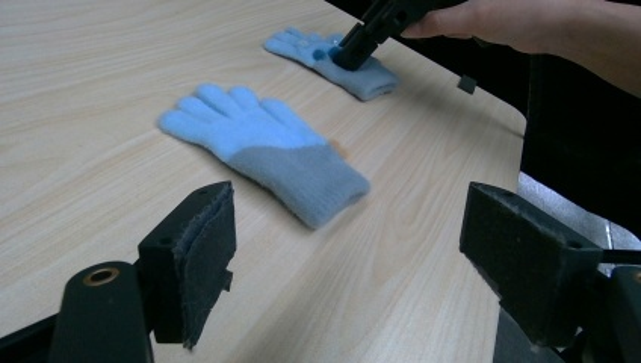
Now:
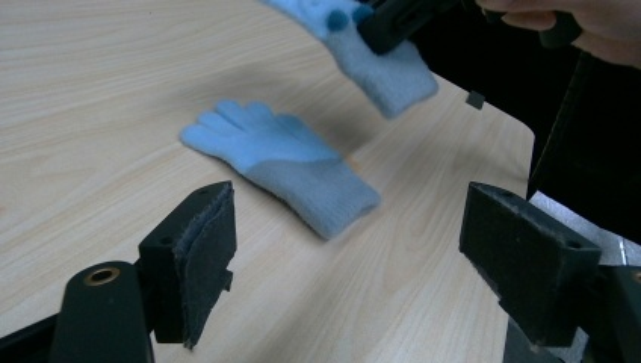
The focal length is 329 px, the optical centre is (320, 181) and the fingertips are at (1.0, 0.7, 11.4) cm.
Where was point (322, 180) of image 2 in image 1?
[309, 167]
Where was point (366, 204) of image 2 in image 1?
[355, 192]
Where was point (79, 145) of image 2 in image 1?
[47, 133]
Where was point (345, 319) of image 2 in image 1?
[333, 311]
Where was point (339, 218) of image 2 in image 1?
[327, 207]
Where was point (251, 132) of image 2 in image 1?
[234, 118]
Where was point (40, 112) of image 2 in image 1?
[3, 97]
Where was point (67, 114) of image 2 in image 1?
[34, 99]
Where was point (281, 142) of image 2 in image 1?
[266, 128]
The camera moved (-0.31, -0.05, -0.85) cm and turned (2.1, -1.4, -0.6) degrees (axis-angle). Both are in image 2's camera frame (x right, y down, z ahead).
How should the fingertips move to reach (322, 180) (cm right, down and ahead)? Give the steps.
In image 1: (309, 167)
Lens distortion: small
Without the rotation = (309, 167) rotated by (-2.1, 1.4, 0.6) degrees = (317, 179)
Parallax in x = 317 - 322 = -5 px, too small to triangulate
Depth by eye ~ 20.6 cm
Right of the camera = (x - centre x) * depth / focal length = (322 - 320) * 20.6 / 329 = 0.1 cm
Down from the camera = (y - centre y) * depth / focal length = (180 - 181) * 20.6 / 329 = -0.1 cm
From the fingertips = (right, down, depth) - fingertips = (0.1, -0.1, 20.6) - (1.0, 0.7, 11.4) = (-0.9, -0.8, 9.2) cm
Between the fingers? no
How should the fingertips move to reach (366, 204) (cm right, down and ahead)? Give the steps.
In image 1: (355, 192)
Lens distortion: small
Without the rotation = (355, 192) rotated by (-2.1, 1.4, 0.6) degrees = (363, 205)
Parallax in x = 363 - 366 = -3 px, too small to triangulate
Depth by eye ~ 20.6 cm
Right of the camera = (x - centre x) * depth / focal length = (366 - 320) * 20.6 / 329 = 2.9 cm
Down from the camera = (y - centre y) * depth / focal length = (204 - 181) * 20.6 / 329 = 1.4 cm
From the fingertips = (right, down, depth) - fingertips = (2.9, 1.4, 20.6) - (1.0, 0.7, 11.4) = (1.9, 0.7, 9.2) cm
Between the fingers? no
